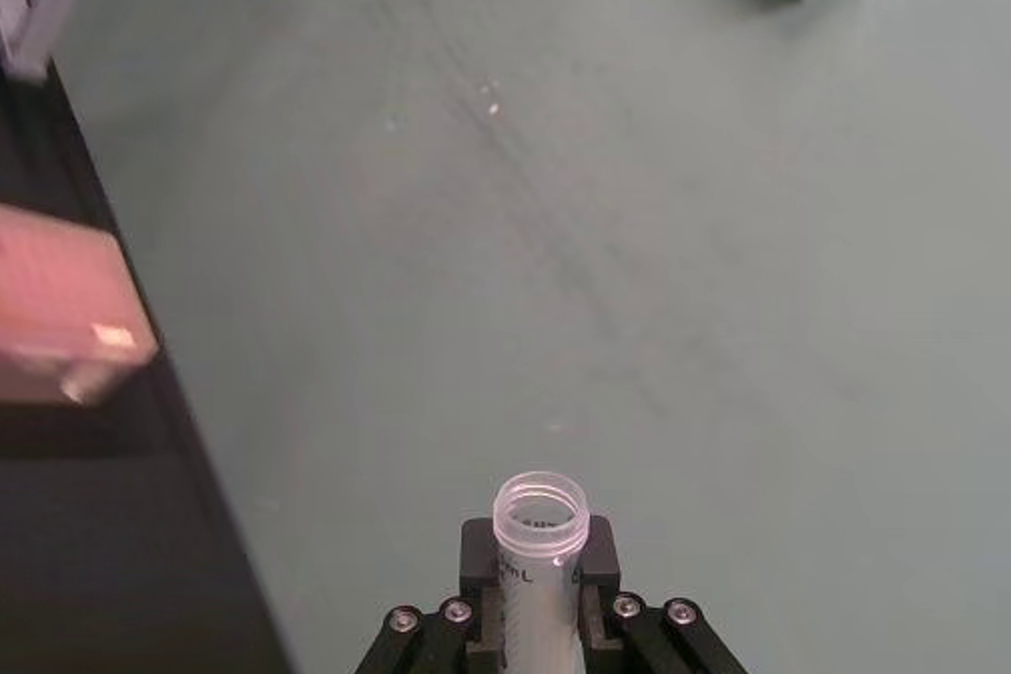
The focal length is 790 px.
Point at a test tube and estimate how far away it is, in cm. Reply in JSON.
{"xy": [540, 506], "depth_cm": 15.3}
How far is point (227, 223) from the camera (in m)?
0.995
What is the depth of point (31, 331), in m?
0.364
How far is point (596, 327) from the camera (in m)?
0.750
